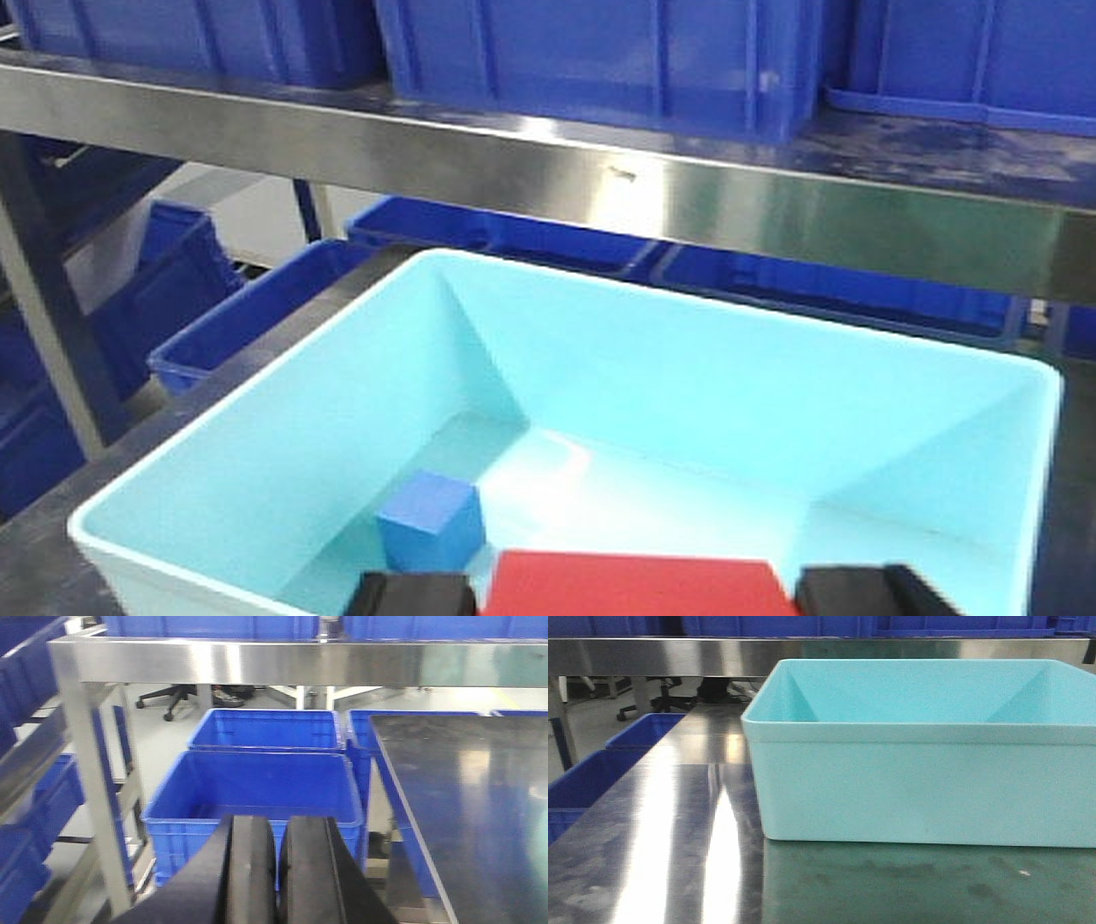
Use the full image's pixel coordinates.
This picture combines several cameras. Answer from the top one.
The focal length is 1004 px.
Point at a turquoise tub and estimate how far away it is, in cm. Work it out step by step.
Pixel: (165, 521)
Opposite edges: (70, 519), (1055, 417)
Size in pixels = √((1055 - 70)² + (519 - 417)²) = 990 px
Real size ≈ 36.9 cm
Distance from the camera = focal length · real size / size in pixels = 1004 · 36.9 / 990 = 37.4 cm
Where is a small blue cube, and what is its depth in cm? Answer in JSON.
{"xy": [429, 521], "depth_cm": 44.9}
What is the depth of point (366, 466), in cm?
51.0
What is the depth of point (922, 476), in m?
0.474
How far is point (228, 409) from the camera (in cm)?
41.8
